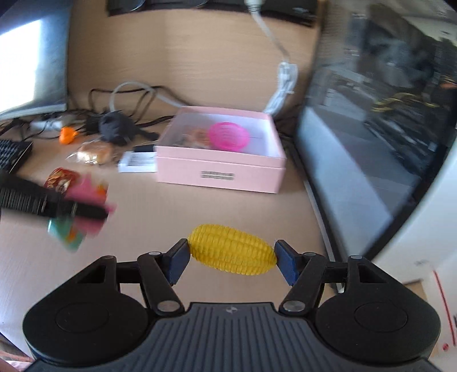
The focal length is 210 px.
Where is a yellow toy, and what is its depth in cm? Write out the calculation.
Location: (224, 248)
Opposite edges: (189, 237), (274, 265)
Apparent size = √((274 - 189)² + (265 - 237)²) = 89 px
Actual size ≈ 5.3 cm
Depth = focal length × actual size / apparent size = 210 × 5.3 / 89 = 12.5 cm
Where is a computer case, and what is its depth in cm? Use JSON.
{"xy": [375, 136], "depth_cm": 19.3}
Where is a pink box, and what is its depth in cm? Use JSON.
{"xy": [257, 168], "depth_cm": 30.6}
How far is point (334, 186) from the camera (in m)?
0.275
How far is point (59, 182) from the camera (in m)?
0.275
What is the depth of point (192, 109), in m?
0.425
